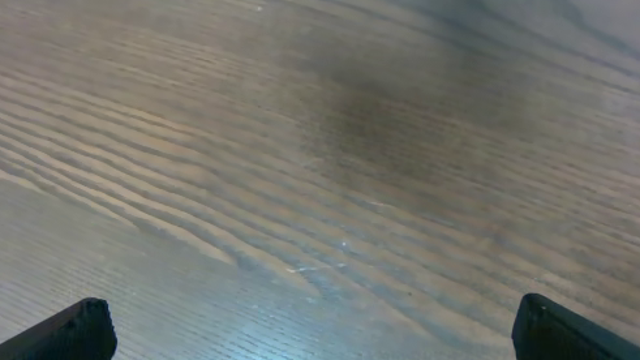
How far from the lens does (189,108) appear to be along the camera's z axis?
304mm

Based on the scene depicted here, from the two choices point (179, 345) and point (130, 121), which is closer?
point (179, 345)

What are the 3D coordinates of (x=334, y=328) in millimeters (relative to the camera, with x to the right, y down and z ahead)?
(9, 94, 271)

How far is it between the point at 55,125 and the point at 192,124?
0.108 metres

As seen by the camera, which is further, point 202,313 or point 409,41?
point 409,41

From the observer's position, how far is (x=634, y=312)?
0.261 m

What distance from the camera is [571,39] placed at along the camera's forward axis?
0.963 feet

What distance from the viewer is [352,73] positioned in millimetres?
301

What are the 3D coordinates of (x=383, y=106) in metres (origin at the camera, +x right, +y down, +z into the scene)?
(0.044, -0.051, 0.295)

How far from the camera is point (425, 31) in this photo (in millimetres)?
302

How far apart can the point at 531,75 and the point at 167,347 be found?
1.000ft

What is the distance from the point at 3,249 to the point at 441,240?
308 mm

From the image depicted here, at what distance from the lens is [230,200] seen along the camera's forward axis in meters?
0.290

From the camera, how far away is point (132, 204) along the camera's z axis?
0.967 feet

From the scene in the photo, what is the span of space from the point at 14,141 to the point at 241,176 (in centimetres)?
18.1

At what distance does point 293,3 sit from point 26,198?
9.66 inches

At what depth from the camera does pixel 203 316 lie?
27.8cm

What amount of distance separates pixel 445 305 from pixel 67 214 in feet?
0.876

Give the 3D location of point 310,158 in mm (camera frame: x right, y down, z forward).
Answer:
(-7, -15, 292)

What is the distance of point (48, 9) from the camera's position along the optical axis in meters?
0.328
